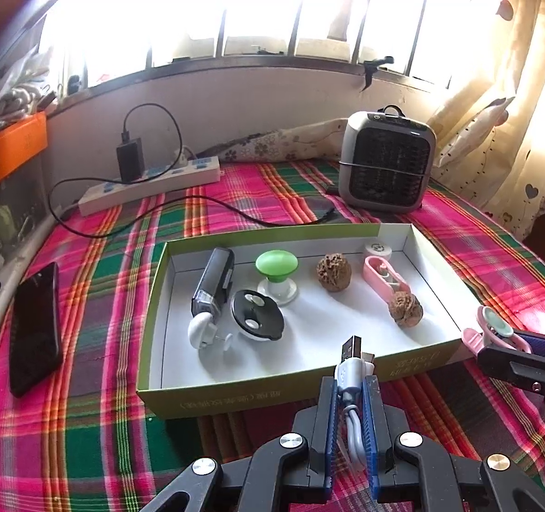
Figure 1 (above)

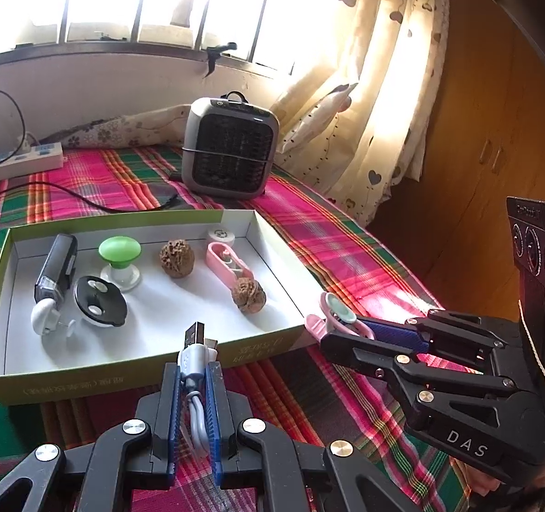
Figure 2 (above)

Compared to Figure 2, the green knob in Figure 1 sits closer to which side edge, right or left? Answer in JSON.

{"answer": "right"}

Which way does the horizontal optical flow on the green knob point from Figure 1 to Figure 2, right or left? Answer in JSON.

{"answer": "left"}

